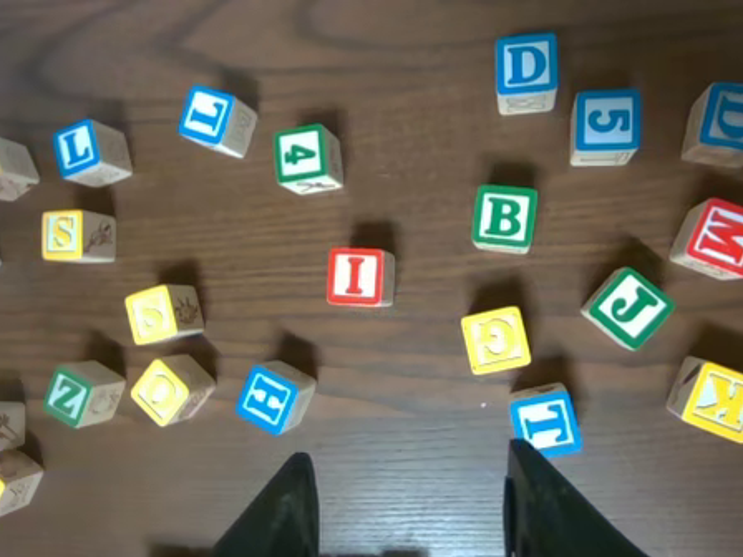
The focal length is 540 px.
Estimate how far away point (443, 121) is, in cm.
31.2
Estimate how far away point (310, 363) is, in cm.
32.7
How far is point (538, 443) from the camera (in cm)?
26.8
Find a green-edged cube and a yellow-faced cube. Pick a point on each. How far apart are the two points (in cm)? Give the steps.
Green-edged cube: at (627, 309), depth ≈ 26.0 cm
Yellow-faced cube: at (495, 334), depth ≈ 27.4 cm
Difference in the image plane ≈ 6.3 cm
Depth difference = 27.4 − 26.0 = 1.4 cm
Distance = √(difference in the image plane² + depth difference²) = √(6.3² + 1.4²) = 6.5 cm
